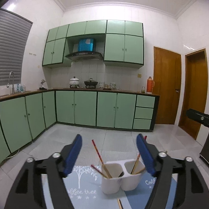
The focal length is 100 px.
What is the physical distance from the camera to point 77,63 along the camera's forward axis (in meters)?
2.322

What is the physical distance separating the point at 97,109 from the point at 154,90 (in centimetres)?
149.4

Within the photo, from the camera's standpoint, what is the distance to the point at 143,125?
1.867 meters

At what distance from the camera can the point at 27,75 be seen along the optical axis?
1572 millimetres

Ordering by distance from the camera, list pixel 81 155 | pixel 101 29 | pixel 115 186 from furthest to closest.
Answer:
pixel 101 29 > pixel 81 155 > pixel 115 186

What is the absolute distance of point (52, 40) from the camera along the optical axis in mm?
1822

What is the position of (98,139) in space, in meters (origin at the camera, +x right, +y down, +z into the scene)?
(-0.103, 0.589, 1.586)

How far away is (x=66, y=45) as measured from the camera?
6.286 ft

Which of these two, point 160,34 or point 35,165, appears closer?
point 35,165

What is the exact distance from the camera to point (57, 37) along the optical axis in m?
1.798

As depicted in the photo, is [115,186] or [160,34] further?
[160,34]

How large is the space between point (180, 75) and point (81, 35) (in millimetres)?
2691

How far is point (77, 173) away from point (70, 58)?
228.4 centimetres

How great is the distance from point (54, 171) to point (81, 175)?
0.389 meters

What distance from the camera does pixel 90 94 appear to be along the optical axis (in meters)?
1.877

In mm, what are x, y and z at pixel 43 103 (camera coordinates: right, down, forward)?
(-1131, -29, 1575)

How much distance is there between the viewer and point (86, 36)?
1828 mm
